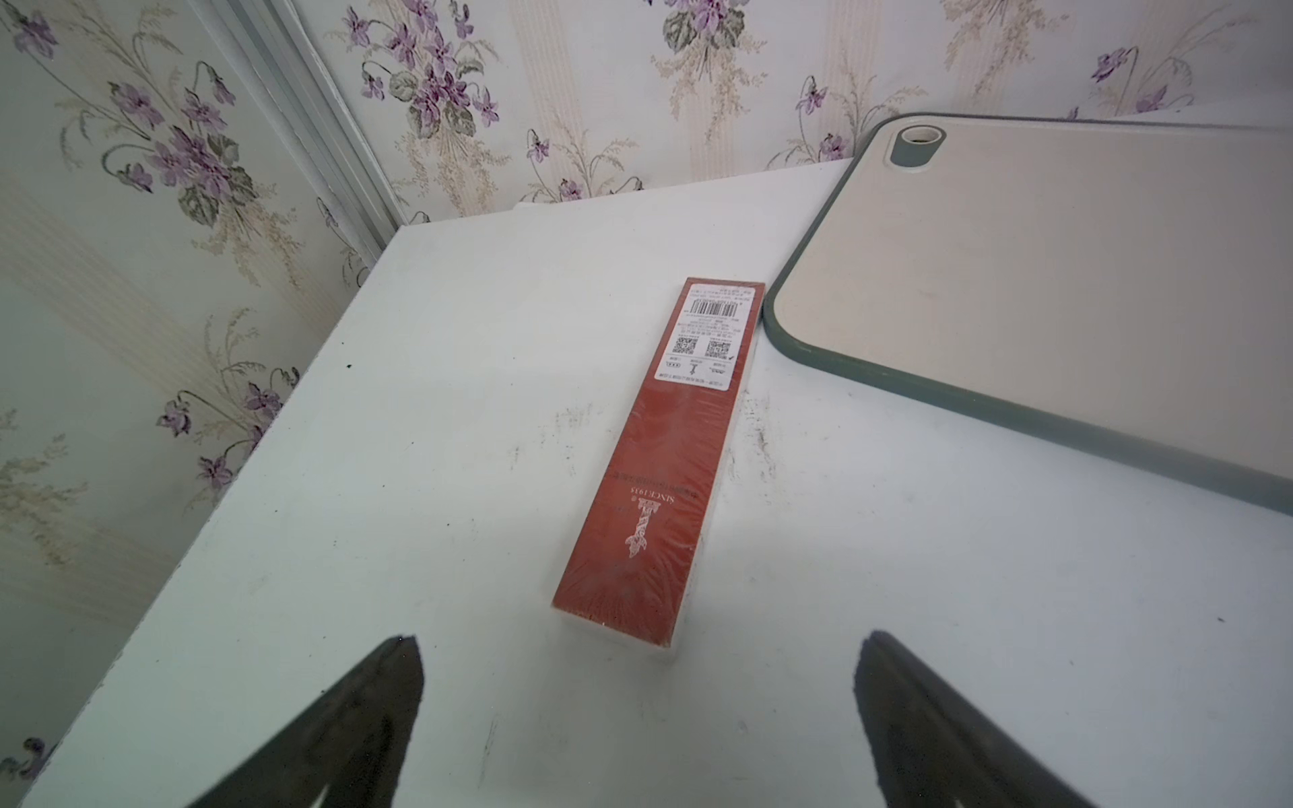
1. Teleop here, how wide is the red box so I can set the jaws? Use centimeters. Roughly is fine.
~5 centimetres
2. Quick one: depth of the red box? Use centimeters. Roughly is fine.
~18 centimetres
